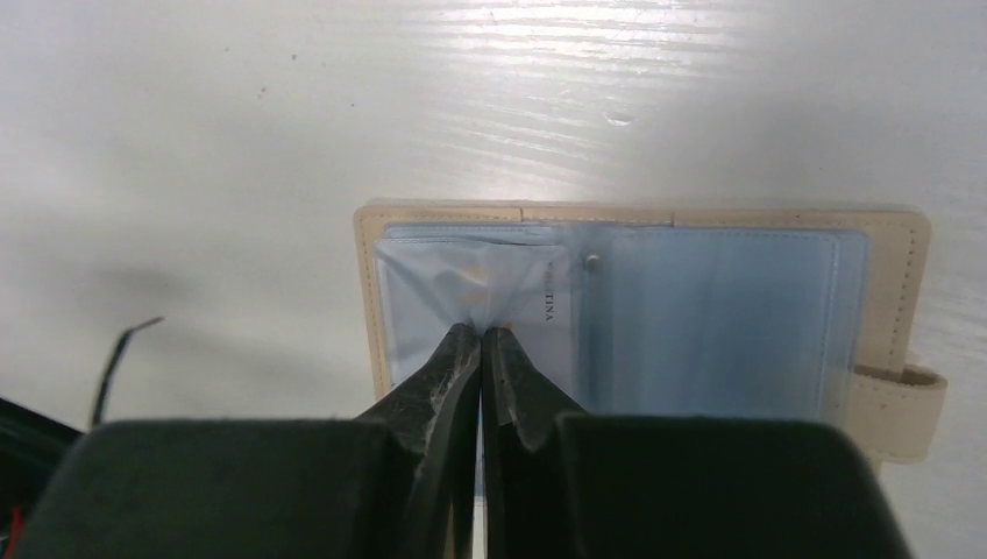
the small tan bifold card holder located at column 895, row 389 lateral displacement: right 112 mm
